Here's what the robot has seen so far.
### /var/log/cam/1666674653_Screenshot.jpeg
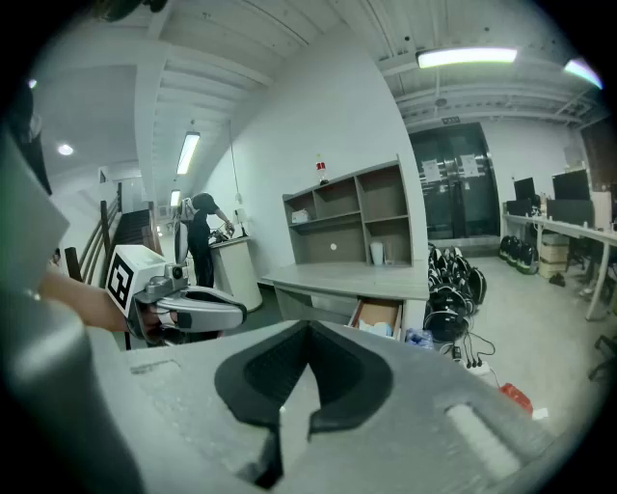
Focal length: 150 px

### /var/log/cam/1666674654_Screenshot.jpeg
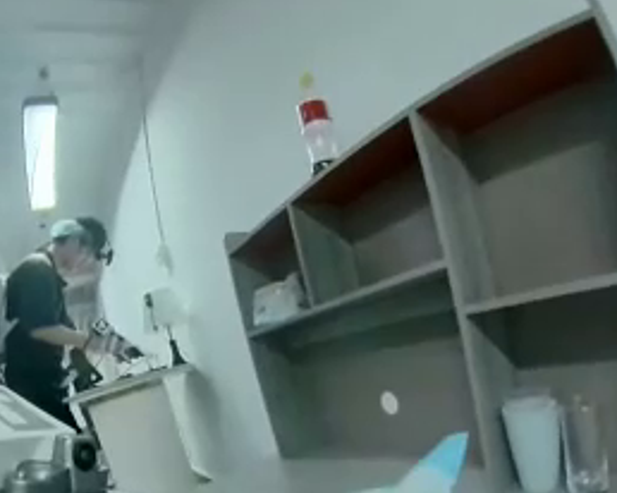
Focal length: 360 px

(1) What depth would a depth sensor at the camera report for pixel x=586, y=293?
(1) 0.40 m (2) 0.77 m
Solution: (1) 0.40 m
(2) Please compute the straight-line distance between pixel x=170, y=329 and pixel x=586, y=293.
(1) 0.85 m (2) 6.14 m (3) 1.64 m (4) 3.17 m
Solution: (3) 1.64 m
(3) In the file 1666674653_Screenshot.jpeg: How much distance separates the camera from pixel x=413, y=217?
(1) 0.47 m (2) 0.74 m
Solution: (2) 0.74 m
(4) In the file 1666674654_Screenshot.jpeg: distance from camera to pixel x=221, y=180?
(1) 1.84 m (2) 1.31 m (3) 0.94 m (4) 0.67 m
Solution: (2) 1.31 m
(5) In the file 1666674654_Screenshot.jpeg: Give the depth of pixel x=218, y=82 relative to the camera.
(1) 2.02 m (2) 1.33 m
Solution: (2) 1.33 m
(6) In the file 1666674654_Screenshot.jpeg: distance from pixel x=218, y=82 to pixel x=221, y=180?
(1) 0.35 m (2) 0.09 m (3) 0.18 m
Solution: (1) 0.35 m
